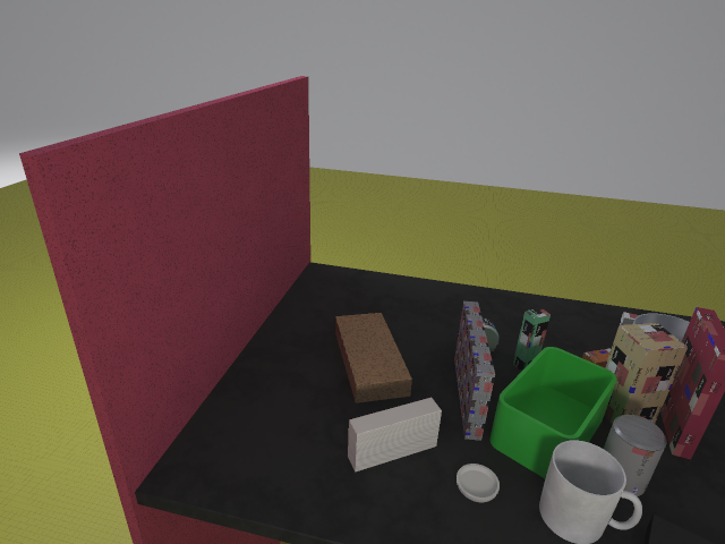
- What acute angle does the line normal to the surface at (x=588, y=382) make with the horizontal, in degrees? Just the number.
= 0
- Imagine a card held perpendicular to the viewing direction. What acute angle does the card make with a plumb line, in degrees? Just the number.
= 28
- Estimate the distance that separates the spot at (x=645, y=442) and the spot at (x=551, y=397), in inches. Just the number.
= 9.4
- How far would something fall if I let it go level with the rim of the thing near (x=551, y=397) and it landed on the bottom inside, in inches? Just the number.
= 3.6
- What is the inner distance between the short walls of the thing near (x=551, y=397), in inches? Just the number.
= 8.2
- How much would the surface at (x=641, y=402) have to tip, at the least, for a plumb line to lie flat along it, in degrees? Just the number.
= 0
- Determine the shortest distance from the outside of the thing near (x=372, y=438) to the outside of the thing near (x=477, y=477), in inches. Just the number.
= 2.4
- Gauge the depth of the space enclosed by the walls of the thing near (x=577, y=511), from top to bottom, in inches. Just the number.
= 4.0
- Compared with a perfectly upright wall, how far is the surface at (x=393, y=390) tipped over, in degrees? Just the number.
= 0
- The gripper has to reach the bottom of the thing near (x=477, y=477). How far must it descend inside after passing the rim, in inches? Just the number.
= 0.4
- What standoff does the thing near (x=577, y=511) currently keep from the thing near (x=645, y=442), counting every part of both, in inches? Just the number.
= 1.6
